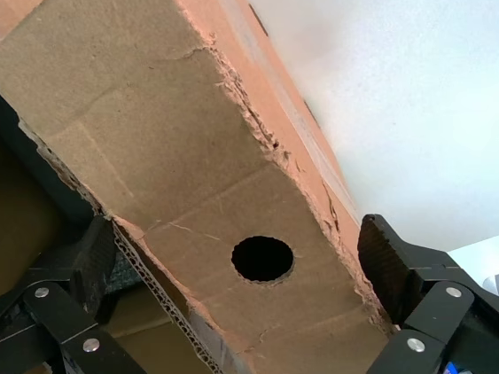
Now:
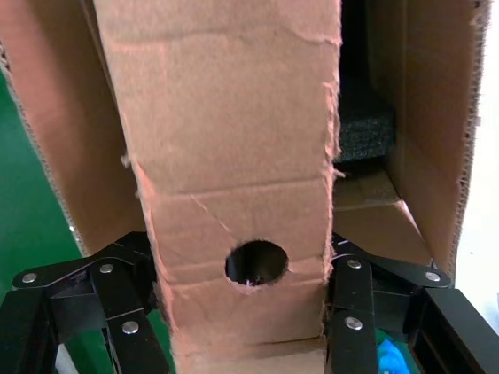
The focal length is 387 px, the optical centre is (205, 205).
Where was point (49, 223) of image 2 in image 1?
hidden
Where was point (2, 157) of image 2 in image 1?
out of view
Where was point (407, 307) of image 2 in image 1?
on the gripper
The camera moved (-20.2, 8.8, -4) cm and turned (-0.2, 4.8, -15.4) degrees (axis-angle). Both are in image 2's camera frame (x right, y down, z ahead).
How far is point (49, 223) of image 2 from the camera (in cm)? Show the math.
In image 1: hidden, so can't triangulate
Estimated depth ≈ 133.6 cm
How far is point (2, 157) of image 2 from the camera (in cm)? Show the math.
In image 1: out of view, so can't triangulate
Estimated depth ≈ 120.2 cm
